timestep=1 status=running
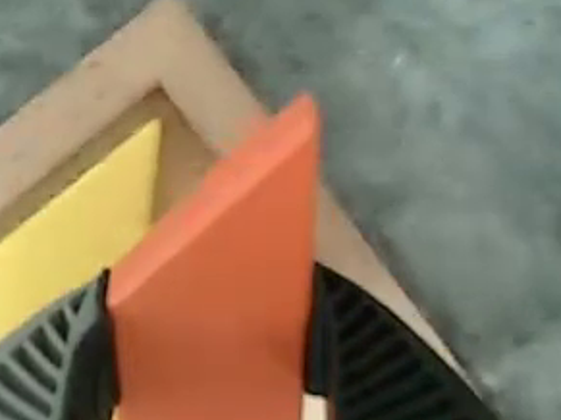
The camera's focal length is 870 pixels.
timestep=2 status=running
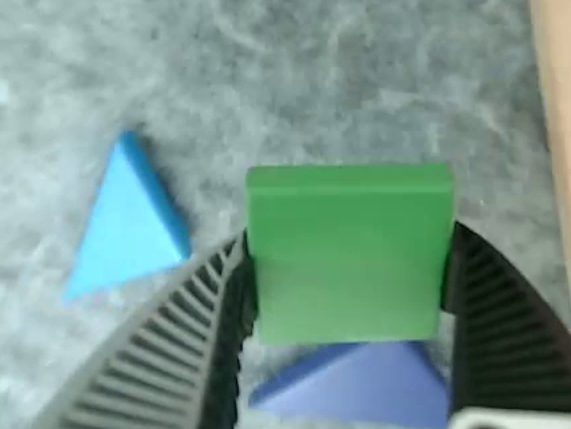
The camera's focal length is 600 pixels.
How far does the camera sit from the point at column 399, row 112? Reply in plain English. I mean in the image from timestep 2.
Maybe 5.3 inches.

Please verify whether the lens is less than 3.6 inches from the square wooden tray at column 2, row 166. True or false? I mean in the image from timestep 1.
False

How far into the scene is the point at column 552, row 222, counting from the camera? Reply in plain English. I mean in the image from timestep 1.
5.8 inches or so.

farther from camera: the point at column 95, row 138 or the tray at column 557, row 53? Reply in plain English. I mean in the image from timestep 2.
Probably the point at column 95, row 138.

